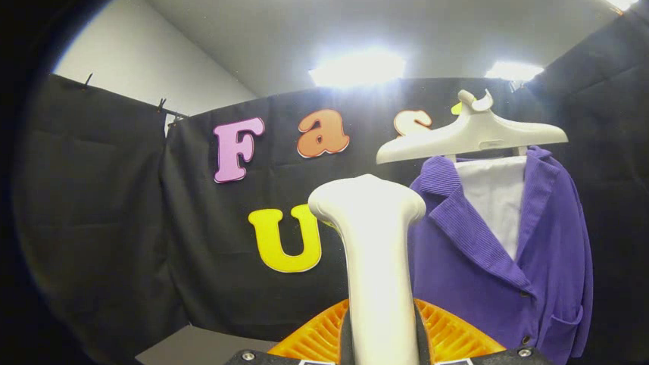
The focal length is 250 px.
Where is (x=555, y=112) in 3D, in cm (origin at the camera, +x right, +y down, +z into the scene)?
(95.6, -38.0, 67.8)

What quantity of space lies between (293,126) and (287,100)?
181 millimetres

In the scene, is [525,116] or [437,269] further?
[525,116]

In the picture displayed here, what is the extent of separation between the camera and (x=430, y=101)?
107.8 cm

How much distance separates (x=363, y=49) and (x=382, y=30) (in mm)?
414

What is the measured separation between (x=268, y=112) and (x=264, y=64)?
6.579 feet

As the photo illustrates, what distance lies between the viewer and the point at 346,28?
6.997 feet

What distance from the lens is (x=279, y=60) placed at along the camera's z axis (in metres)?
2.626

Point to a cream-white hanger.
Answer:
(472, 135)

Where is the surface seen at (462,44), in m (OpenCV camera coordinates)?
(1.548, -2.025, 2.264)

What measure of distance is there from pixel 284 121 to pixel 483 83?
1118 millimetres

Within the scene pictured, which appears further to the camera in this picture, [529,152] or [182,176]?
[182,176]

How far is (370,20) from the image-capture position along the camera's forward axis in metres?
1.987

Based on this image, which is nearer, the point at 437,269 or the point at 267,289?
the point at 437,269

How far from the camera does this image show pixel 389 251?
0.414ft

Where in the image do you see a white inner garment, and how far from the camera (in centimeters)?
(498, 195), 33.5 centimeters

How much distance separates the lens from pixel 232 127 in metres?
1.113

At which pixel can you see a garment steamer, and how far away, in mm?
[381,305], 101 mm

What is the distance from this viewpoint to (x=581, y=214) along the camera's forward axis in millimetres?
271

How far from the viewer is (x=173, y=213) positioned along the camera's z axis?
0.972m
